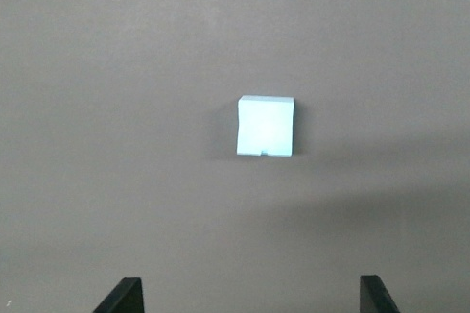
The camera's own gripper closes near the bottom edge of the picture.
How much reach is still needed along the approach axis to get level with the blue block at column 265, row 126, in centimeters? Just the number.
24.0
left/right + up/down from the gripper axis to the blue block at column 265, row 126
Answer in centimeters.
left by 0.2, up by 7.7
